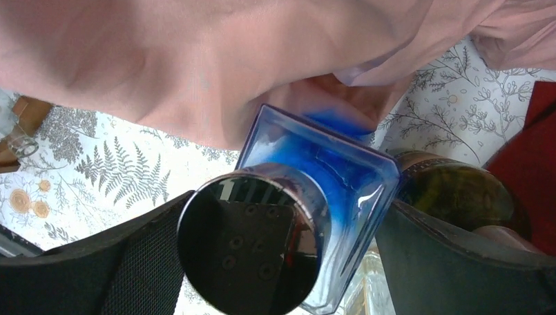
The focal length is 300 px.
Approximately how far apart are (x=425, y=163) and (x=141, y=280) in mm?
174

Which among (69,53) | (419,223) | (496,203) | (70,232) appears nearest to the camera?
(69,53)

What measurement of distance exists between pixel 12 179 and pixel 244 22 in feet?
1.869

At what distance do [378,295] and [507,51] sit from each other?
24.6 centimetres

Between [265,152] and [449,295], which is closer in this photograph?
[449,295]

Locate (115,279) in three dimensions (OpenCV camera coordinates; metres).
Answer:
(-0.043, 0.032, 0.079)

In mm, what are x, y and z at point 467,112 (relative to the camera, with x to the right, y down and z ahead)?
(215, -51, 329)

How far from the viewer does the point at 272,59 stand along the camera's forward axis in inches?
4.09

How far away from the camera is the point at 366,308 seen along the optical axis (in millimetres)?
256

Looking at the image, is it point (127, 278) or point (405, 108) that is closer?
point (127, 278)

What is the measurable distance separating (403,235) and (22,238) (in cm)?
60.3

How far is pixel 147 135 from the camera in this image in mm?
420

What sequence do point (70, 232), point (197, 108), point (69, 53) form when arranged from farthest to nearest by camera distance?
point (70, 232)
point (197, 108)
point (69, 53)

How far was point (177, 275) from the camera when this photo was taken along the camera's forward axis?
123 mm

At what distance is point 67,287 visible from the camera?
0.062m

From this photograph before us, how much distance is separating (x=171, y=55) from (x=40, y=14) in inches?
1.55

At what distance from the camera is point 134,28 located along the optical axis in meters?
0.086

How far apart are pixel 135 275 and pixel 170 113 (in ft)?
0.232

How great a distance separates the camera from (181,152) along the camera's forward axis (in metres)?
0.411

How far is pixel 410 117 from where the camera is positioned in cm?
34.3

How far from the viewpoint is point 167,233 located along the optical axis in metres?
0.113

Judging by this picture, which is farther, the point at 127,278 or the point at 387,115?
the point at 387,115

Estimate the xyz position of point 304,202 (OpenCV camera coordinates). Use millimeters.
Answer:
(8, 13, 88)
